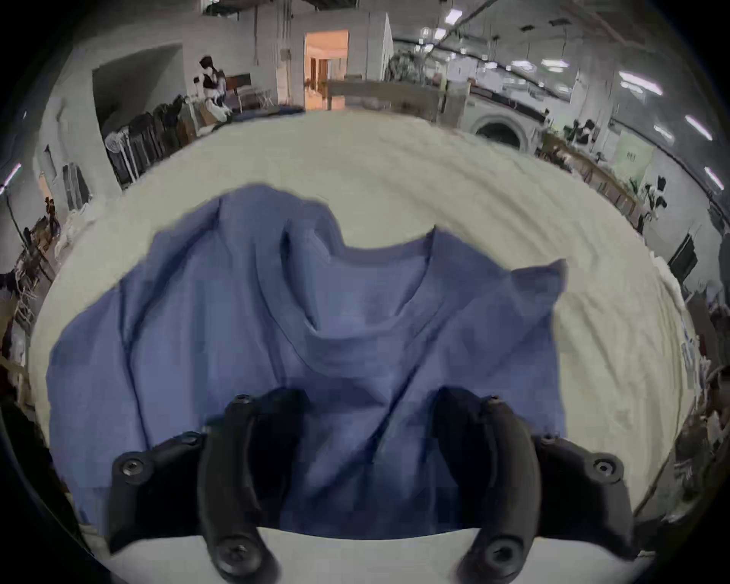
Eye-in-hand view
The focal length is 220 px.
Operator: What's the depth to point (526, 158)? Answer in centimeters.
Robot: 53.9
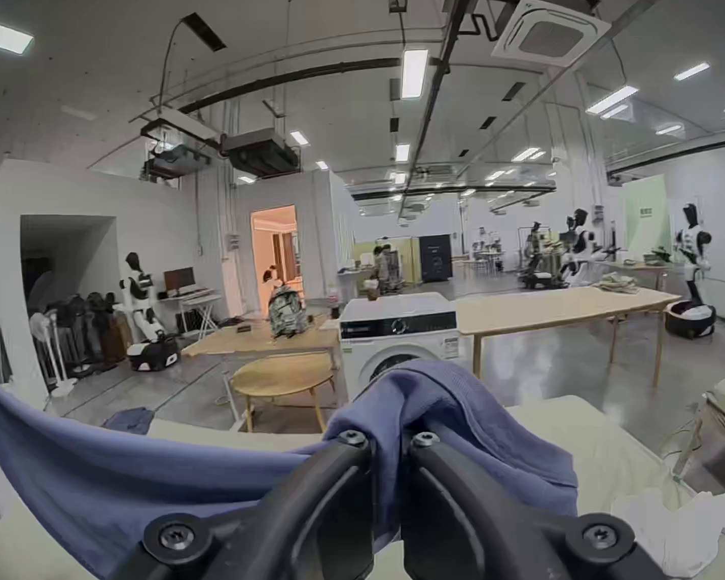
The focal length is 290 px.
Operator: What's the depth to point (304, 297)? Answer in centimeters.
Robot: 649.2
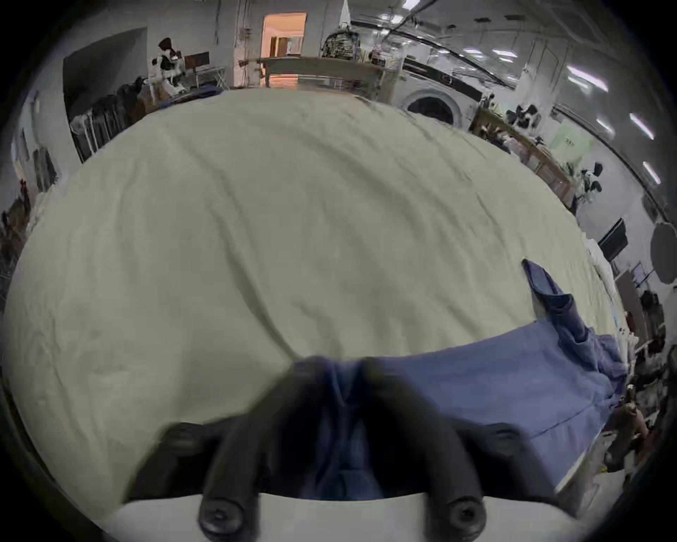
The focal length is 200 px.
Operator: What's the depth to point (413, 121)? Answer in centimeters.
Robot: 44.3
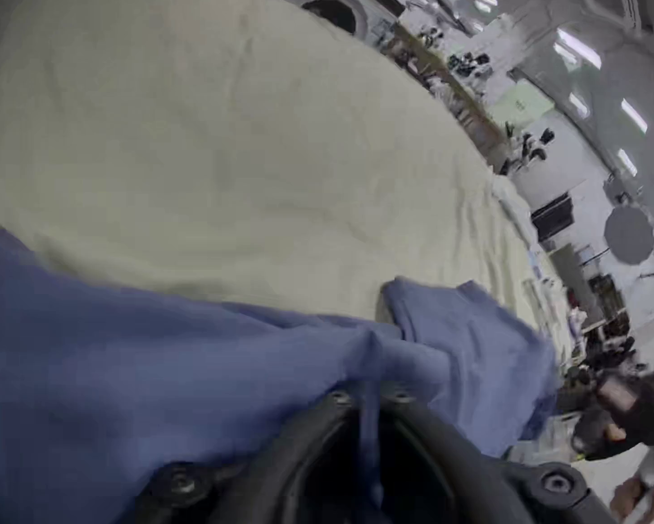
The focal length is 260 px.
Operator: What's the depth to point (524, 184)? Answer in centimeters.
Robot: 383.0
